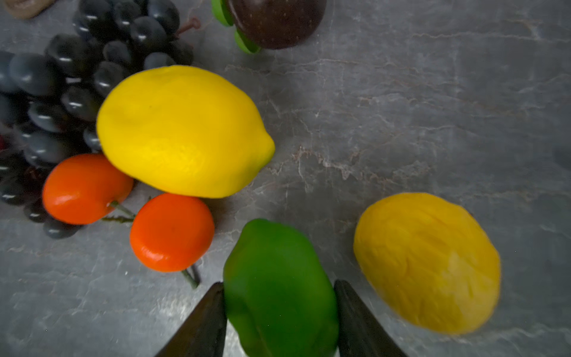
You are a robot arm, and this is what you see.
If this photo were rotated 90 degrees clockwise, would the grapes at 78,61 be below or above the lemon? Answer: Above.
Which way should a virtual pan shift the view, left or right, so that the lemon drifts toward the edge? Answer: Right.
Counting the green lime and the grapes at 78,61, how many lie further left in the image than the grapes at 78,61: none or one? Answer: None.
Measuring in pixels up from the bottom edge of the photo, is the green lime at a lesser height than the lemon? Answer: Yes.
